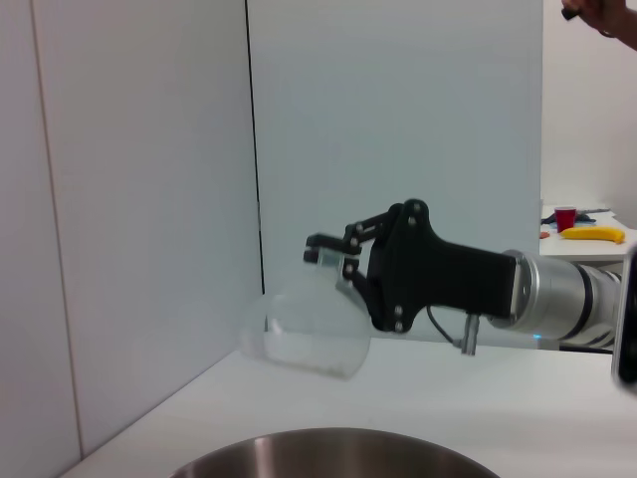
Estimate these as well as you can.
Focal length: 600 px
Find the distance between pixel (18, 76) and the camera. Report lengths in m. 0.501 m
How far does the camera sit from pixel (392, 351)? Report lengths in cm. 83.2 cm
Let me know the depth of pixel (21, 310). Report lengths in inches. 20.2 in
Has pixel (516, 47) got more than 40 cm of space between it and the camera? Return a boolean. true
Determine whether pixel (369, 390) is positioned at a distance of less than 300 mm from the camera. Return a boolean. false
